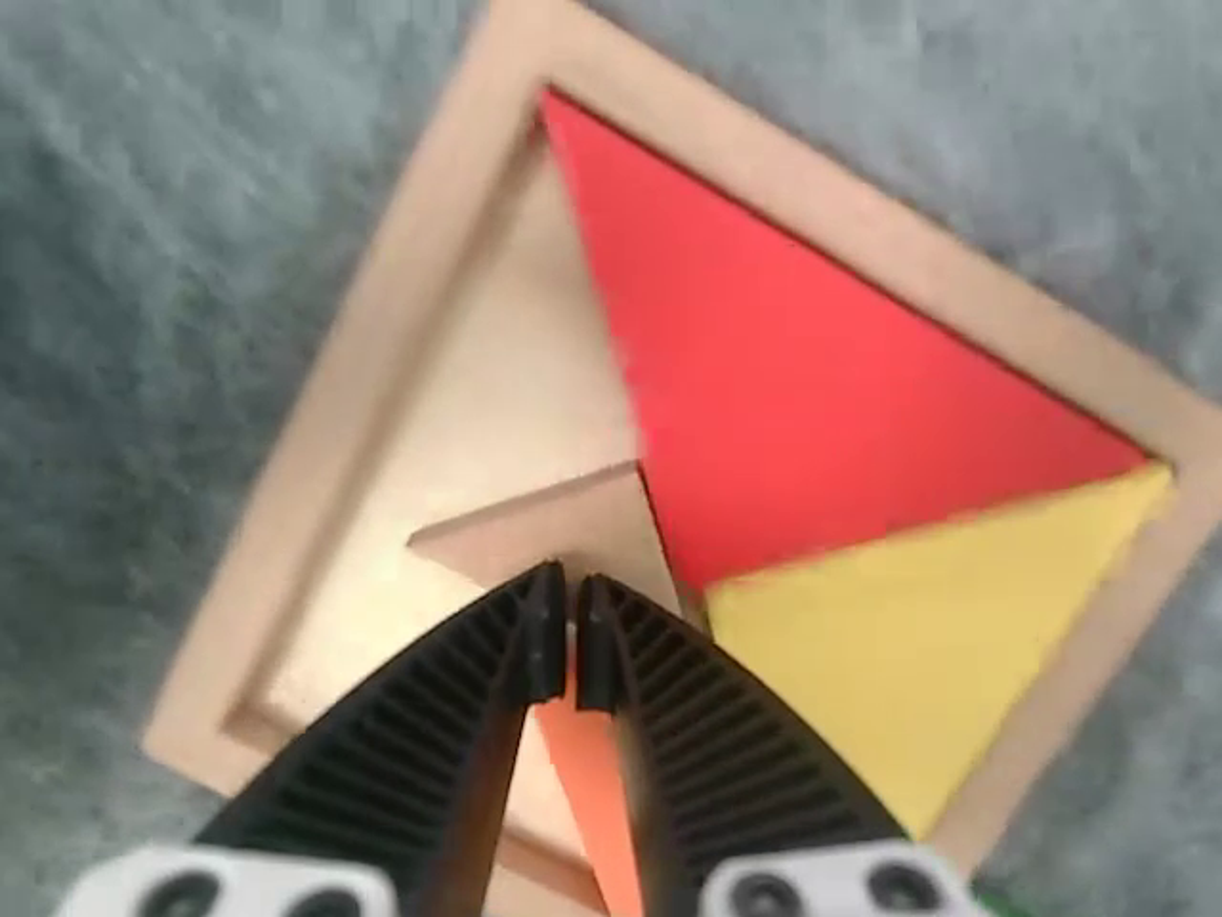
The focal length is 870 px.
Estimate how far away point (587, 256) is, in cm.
11.8
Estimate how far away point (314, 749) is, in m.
0.09
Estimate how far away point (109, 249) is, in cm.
11.8
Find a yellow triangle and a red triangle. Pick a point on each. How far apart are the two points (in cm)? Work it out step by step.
Yellow triangle: at (902, 640), depth ~ 12.5 cm
Red triangle: at (816, 419), depth ~ 11.9 cm
Offset in the image plane ~ 3.4 cm
Depth offset = 12.5 - 11.9 = 0.6 cm
Total distance = sqrt(offset in the image plane**2 + depth offset**2) = sqrt(3.4**2 + 0.6**2) = 3.5 cm
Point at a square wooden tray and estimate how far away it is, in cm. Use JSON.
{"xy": [396, 430], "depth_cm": 12.3}
